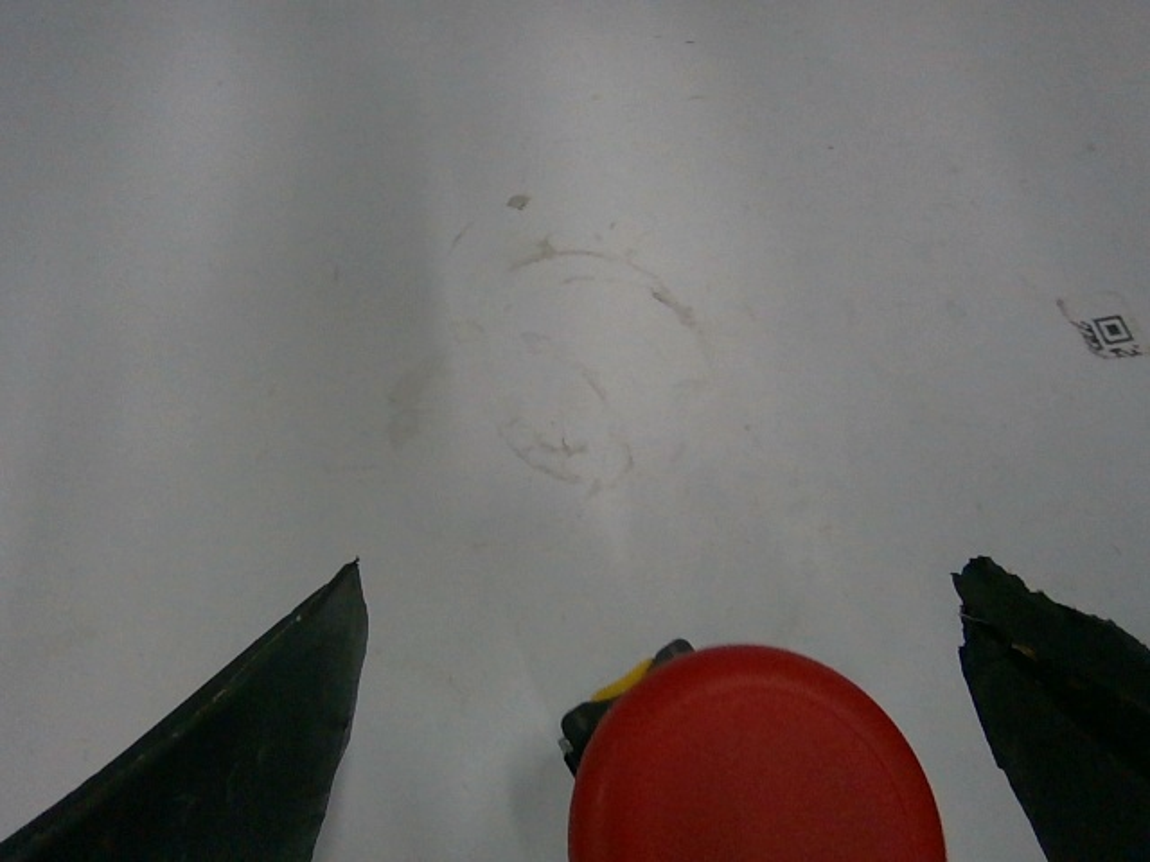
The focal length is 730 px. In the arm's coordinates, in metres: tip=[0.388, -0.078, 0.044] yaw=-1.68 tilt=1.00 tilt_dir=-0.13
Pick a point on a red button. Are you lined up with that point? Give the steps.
Red button: pixel (755, 764)
Where the gripper would land, going straight down: (638, 670)
Offset right in the picture ≈ 0.007 m
Offset up in the picture ≈ -0.021 m
Picture right, in the arm's axes = (cos(yaw), sin(yaw)) = (cos(-1.68), sin(-1.68)) = (-0.109, -0.994)
Picture up, in the arm's axes = (-sin(yaw), cos(yaw)) = (0.994, -0.109)
Move = offset right · picture right + offset up · picture up = 0.007 · (-0.109, -0.994) + (-0.021) · (0.994, -0.109) = (-0.022, -0.005) m
New position = tip + move = (0.388, -0.078) + (-0.022, -0.005) = (0.366, -0.083) m
Distance to move = √((-0.022)² + (-0.005)²) = 0.023 m
Lined up (within 0.02 m)? 0.023 ≥ 0.02, so no
